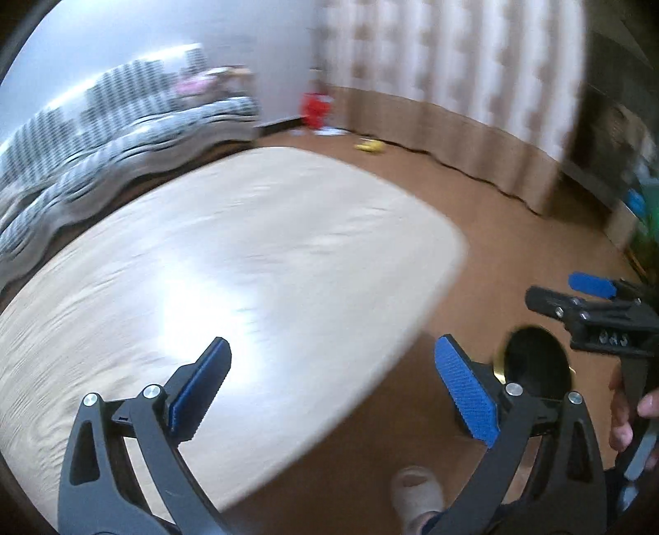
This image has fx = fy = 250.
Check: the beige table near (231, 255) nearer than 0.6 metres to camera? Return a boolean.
true
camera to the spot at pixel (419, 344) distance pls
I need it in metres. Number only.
0.696
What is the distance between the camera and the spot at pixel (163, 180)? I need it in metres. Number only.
0.848
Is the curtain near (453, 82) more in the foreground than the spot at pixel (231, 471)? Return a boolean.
false
